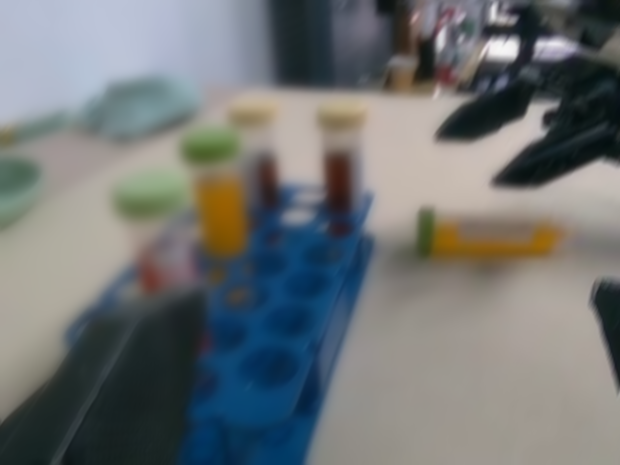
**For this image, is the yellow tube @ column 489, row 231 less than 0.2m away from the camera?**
no

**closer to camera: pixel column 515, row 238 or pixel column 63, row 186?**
pixel column 515, row 238

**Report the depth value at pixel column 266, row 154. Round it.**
about 0.39m

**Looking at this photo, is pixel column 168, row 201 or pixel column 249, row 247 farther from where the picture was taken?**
pixel column 249, row 247

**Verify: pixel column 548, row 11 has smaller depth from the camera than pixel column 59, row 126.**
yes

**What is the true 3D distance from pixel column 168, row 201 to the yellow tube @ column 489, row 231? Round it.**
about 0.24m

